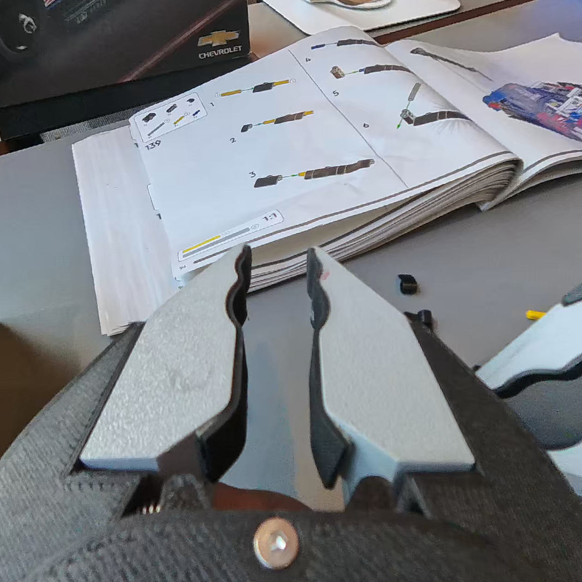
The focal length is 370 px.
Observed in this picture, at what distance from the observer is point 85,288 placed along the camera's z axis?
218mm

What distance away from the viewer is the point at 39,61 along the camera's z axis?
0.309 meters

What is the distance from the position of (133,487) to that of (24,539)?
0.050 ft

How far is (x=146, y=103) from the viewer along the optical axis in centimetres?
33.5

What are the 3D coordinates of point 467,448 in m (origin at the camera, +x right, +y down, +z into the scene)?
(0.031, 0.028, 0.067)

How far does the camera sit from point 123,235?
0.238 m

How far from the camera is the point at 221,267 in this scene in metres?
0.116

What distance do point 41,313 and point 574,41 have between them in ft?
1.948

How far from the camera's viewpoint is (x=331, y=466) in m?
0.076

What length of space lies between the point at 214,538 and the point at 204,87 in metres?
0.327

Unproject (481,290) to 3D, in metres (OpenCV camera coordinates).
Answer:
(0.114, -0.001, 0.227)

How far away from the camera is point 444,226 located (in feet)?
0.840

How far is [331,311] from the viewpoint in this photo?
9.8 cm

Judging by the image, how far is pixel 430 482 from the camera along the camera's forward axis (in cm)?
6.2

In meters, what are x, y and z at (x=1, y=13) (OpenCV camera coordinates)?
(-0.226, -0.216, 0.278)

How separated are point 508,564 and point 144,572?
0.047m
